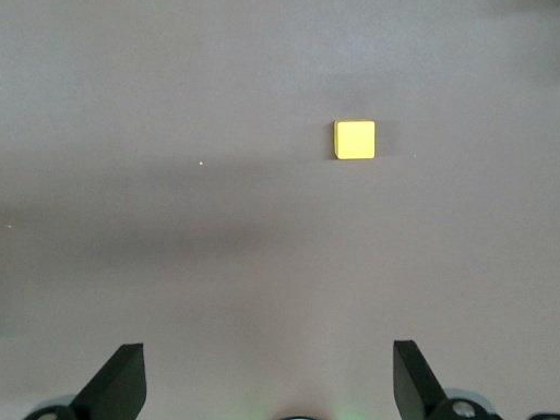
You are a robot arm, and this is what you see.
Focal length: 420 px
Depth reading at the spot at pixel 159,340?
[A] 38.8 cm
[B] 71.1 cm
[B] 71.1 cm
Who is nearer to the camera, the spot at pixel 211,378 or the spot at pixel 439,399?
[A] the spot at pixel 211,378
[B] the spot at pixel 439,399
[B] the spot at pixel 439,399
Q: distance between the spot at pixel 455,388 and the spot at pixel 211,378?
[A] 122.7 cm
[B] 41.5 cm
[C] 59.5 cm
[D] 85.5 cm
[B] 41.5 cm
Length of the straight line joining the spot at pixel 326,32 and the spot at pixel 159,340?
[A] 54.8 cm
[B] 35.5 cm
[A] 54.8 cm
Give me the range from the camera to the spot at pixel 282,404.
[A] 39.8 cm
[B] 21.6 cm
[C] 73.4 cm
[C] 73.4 cm
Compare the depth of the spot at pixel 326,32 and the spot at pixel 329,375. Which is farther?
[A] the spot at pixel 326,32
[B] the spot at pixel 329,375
[B] the spot at pixel 329,375
